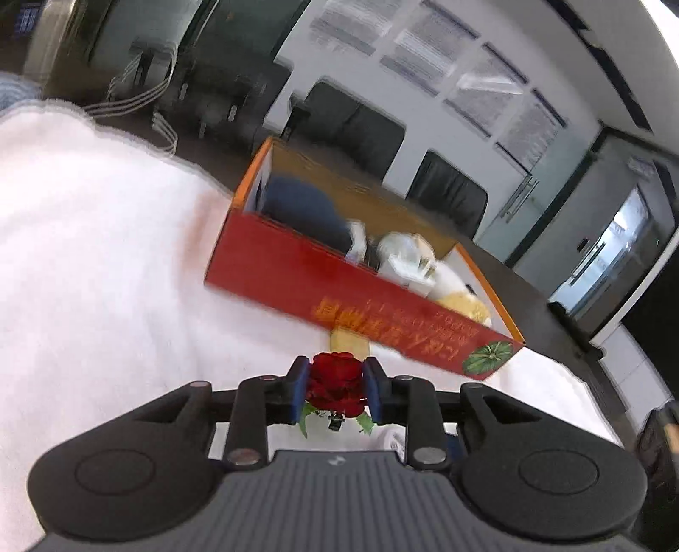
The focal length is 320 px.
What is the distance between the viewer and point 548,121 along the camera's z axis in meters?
2.397

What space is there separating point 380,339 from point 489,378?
0.188 metres

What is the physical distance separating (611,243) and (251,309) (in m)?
4.823

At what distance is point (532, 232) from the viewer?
10.242 feet

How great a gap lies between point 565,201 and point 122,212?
3964mm

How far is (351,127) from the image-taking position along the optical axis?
1238 mm

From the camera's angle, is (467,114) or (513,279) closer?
(513,279)

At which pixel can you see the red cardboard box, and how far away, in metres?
[297, 276], 0.209 metres

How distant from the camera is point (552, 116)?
235.4cm

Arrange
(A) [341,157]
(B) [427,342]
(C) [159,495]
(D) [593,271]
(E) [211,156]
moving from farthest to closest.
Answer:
(D) [593,271]
(A) [341,157]
(E) [211,156]
(B) [427,342]
(C) [159,495]

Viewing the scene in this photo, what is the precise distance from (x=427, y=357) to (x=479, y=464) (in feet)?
0.758

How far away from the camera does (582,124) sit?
2.345 metres

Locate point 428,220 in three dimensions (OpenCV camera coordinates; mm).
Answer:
(253, -187, 866)

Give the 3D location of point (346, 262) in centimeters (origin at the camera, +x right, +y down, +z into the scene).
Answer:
(0.4, -1.5, 20.7)

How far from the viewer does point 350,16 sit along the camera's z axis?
1954 mm

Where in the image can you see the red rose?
(338, 384)

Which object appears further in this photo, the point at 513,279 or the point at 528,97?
the point at 528,97

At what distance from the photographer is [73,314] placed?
5.34 inches

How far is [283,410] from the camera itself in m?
0.094
